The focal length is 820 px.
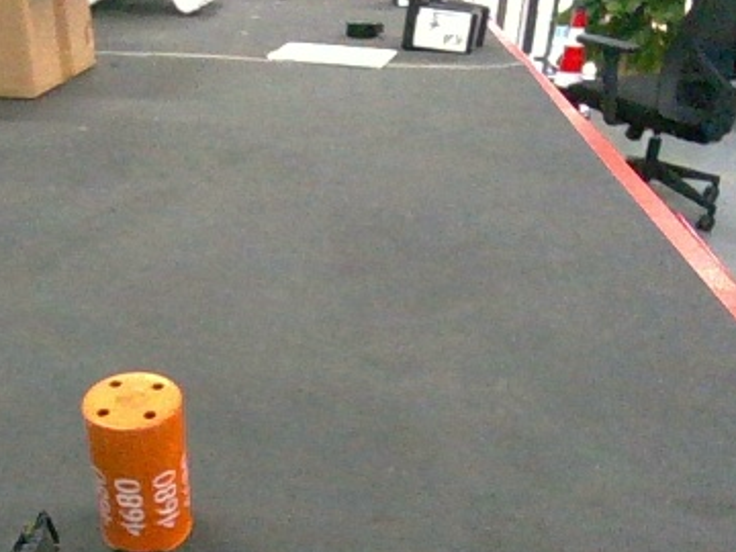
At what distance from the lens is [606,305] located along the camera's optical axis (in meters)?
0.678

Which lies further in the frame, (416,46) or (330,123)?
(416,46)

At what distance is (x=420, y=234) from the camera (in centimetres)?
79.1

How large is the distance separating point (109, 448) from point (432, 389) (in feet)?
0.809

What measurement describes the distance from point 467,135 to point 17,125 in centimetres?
57.8

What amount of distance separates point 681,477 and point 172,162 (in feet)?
2.171

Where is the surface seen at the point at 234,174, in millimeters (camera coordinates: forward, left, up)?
(915, 149, 111)

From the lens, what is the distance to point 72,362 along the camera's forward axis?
536mm

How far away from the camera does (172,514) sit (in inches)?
14.74

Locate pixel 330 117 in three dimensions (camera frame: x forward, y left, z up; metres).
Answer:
(1.146, 0.054, 0.213)

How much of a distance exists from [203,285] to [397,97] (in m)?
0.683

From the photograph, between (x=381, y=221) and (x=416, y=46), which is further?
(x=416, y=46)

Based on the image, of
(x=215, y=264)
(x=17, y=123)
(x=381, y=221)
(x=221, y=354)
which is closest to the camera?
(x=221, y=354)

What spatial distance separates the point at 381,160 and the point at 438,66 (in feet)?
1.797

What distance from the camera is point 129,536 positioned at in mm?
370

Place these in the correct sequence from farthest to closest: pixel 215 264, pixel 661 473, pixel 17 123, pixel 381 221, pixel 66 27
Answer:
pixel 66 27
pixel 17 123
pixel 381 221
pixel 215 264
pixel 661 473

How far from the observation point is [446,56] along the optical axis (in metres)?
1.576

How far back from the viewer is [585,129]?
3.784ft

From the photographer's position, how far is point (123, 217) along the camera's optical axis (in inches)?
30.83

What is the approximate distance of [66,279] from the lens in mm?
655

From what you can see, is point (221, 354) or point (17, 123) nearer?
point (221, 354)

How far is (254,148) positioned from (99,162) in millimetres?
186

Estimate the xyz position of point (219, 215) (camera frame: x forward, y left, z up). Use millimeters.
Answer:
(804, 146, 58)
